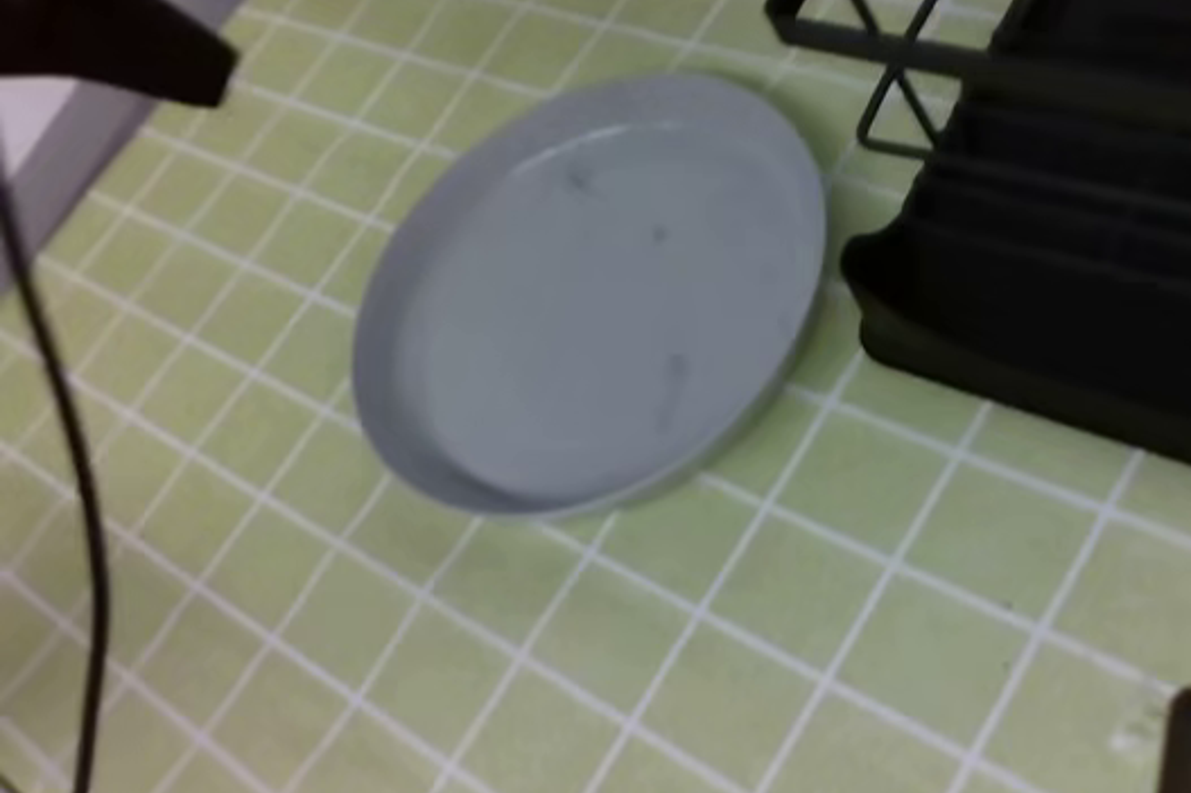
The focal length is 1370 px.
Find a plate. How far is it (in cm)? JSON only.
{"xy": [600, 290], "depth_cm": 49.6}
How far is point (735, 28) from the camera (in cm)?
53.0
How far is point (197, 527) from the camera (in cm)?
52.5
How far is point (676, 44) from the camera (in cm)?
53.9
